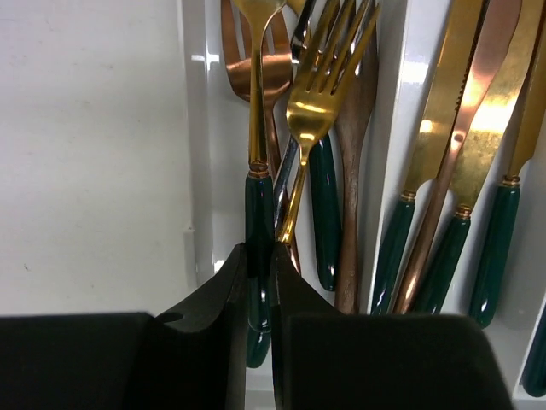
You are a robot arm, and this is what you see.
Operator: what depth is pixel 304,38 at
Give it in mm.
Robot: 135 mm
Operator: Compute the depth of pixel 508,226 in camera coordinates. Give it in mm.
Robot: 161 mm
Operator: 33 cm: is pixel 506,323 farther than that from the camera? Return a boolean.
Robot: false
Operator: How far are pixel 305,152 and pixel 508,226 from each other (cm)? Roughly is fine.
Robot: 11 cm
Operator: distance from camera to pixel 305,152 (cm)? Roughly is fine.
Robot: 15 cm
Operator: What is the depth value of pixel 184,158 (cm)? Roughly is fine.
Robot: 17 cm
